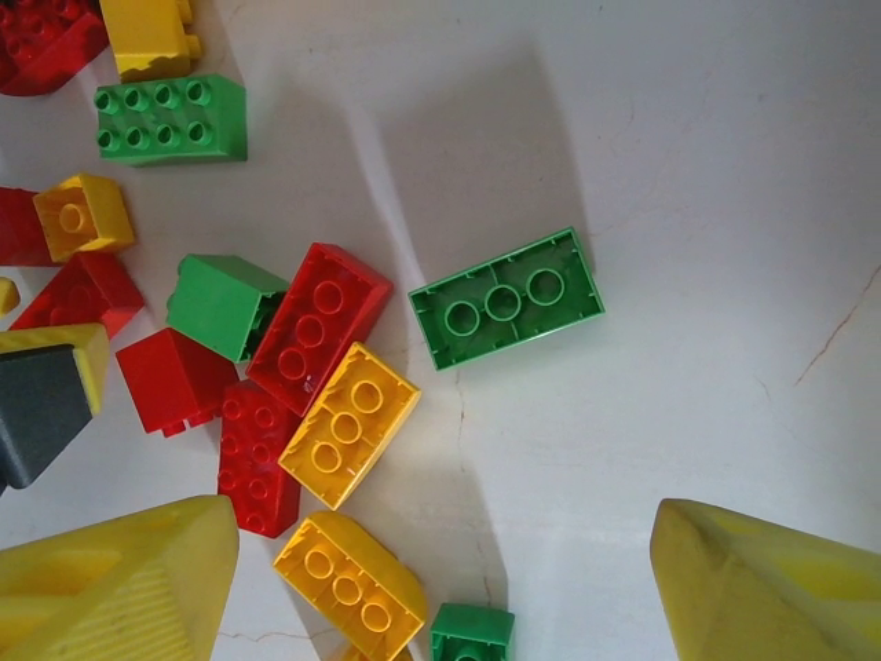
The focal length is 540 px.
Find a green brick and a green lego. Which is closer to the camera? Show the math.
Green brick: at (525, 295), depth ≈ 19.3 cm
Green lego: at (225, 302), depth ≈ 21.4 cm
Compare the depths: 19.3 < 21.4
Closer: green brick
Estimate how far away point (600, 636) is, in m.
0.217
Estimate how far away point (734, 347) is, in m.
0.192
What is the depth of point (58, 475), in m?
0.294
